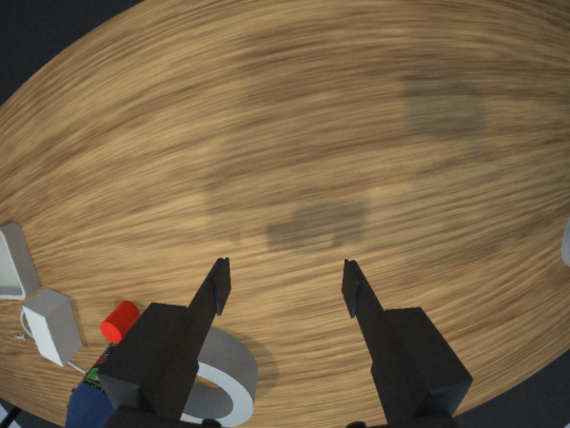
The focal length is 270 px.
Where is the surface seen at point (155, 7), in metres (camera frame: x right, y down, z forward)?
(-0.112, -0.179, 0.168)

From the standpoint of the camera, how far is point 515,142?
0.618 ft

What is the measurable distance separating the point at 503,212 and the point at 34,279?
1.754 feet

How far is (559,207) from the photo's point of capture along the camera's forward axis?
20.1 centimetres

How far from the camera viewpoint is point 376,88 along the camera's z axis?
185 millimetres

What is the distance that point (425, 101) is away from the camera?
0.185 metres

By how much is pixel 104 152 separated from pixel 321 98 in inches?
7.46

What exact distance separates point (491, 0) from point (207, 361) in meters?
0.434

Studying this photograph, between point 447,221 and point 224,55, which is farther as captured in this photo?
point 447,221

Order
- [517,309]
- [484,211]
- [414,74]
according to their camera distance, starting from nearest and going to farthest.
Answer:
[414,74] < [484,211] < [517,309]

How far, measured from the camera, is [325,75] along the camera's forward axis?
18.4 cm

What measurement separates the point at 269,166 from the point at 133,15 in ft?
0.623

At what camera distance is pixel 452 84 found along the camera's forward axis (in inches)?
7.09

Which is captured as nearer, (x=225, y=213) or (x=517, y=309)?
(x=225, y=213)

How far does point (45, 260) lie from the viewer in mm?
228

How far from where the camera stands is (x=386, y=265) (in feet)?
0.719

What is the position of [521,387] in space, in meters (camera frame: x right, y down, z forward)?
(1.675, 1.213, 1.101)
